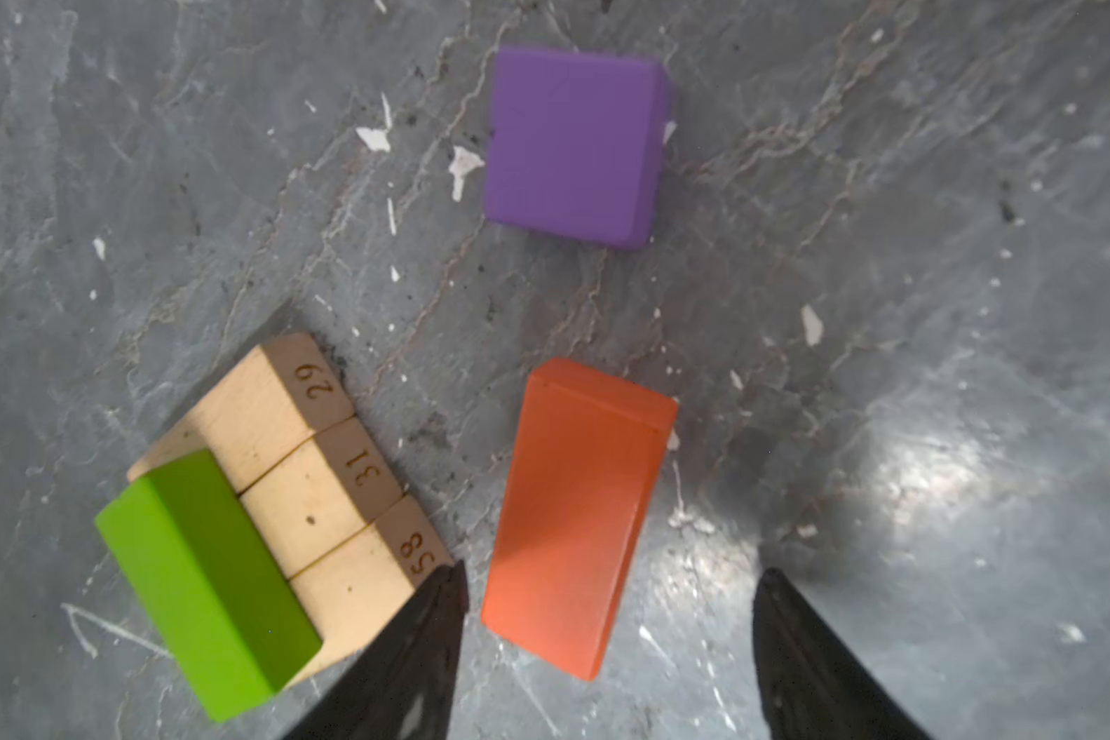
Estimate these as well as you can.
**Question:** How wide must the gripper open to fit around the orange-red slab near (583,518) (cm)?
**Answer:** 3 cm

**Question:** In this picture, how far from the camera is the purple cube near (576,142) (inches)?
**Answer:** 3 in

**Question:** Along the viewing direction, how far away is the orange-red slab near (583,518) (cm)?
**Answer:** 10 cm

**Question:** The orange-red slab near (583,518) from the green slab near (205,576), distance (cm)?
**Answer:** 10 cm

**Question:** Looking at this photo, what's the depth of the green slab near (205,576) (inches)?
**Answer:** 4 in

